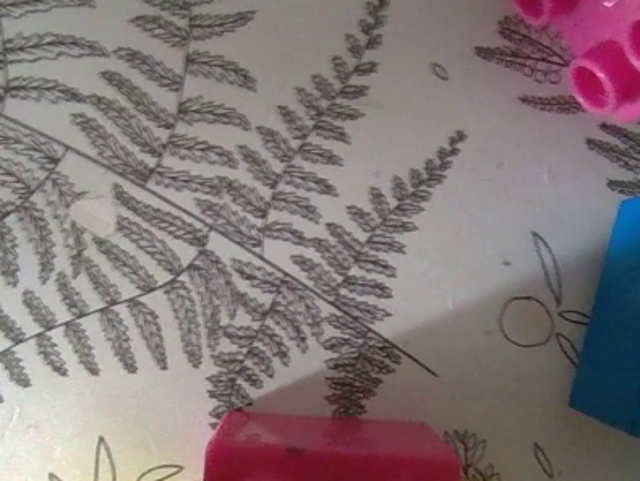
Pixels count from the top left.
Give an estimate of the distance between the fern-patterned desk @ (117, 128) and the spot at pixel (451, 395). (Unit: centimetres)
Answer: 6.5 cm
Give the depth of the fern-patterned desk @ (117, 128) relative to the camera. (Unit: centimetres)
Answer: 9.7 cm
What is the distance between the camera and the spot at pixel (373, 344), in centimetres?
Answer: 9.6 cm
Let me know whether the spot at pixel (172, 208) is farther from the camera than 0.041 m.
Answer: yep
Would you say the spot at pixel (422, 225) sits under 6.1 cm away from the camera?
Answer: nope
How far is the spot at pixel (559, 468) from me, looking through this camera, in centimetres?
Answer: 9.5 cm
